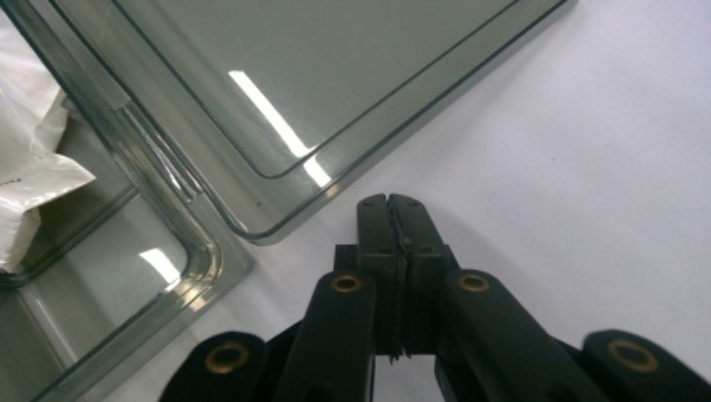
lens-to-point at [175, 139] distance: 12.3 cm.
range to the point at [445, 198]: 11.5 cm.
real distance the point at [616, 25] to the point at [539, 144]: 5.0 cm.
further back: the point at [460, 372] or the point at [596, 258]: The point at [596, 258].
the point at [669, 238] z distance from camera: 10.7 cm.
